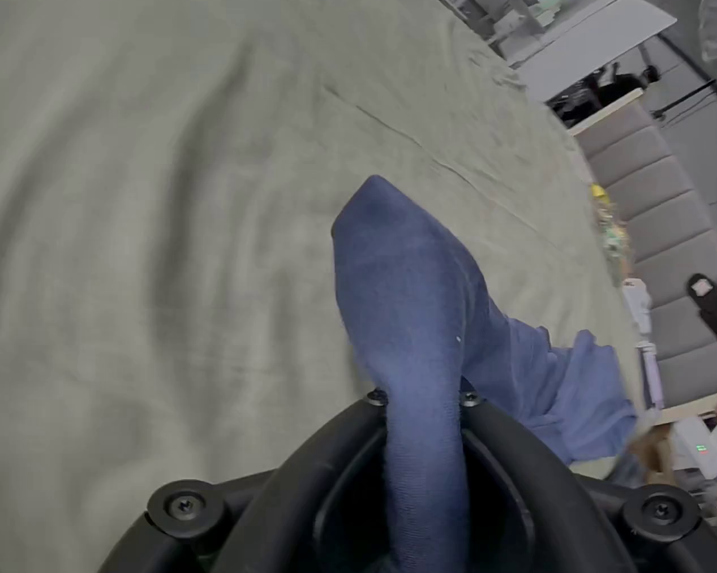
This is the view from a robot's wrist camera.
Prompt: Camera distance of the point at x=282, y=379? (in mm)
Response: around 160 millimeters

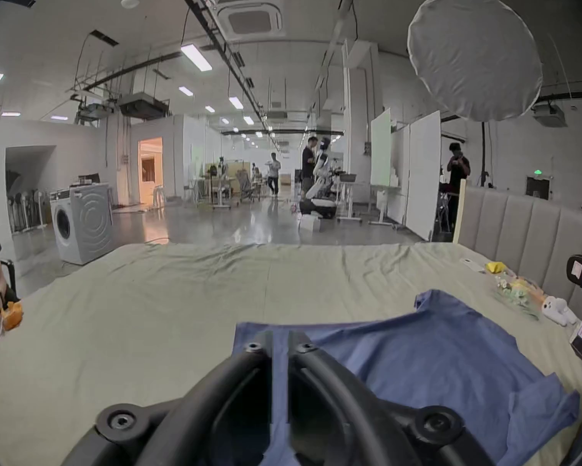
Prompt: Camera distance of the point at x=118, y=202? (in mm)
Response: around 5613 millimeters

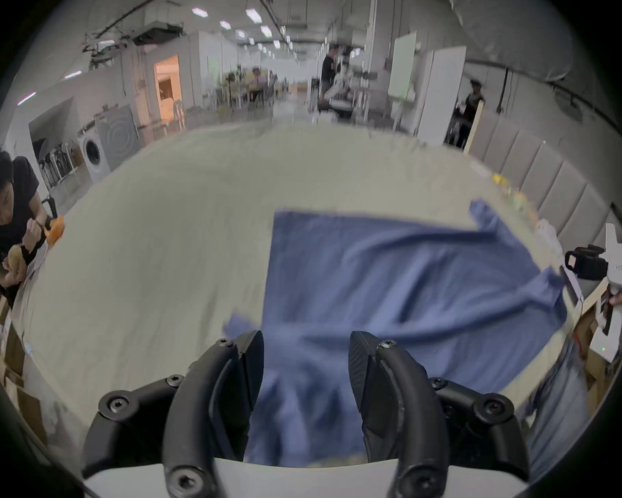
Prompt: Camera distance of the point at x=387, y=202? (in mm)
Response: around 360 millimeters

